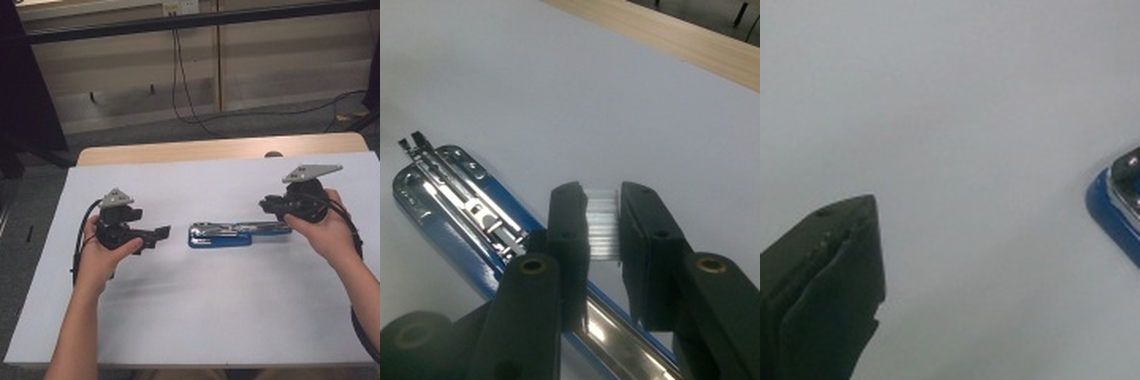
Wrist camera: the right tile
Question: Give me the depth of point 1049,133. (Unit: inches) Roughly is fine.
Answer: 9 inches

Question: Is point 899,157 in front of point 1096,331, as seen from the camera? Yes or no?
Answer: no

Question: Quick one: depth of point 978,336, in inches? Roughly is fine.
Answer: 6 inches

